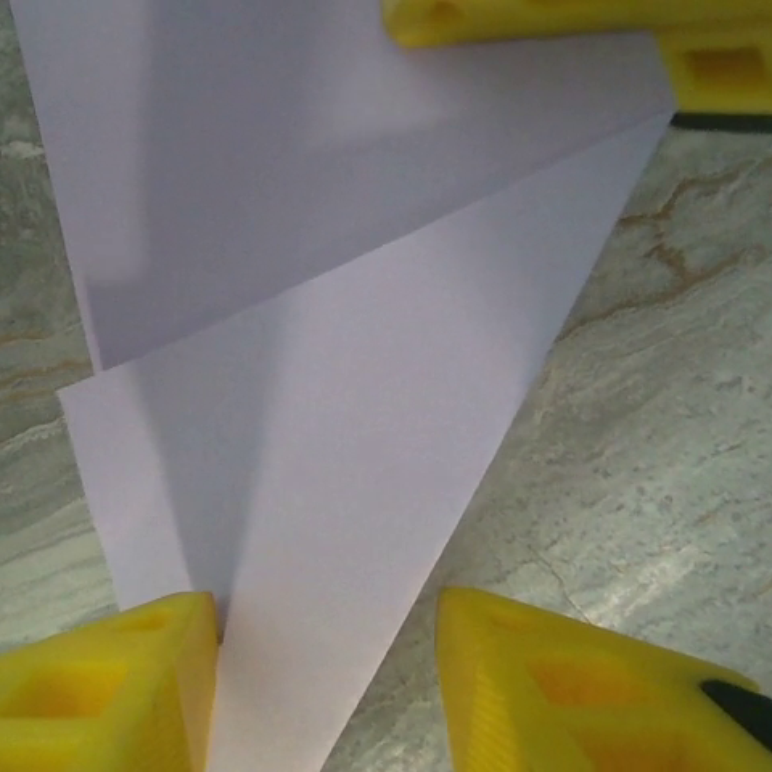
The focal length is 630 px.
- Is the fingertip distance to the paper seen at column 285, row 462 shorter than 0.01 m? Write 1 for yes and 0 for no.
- 0
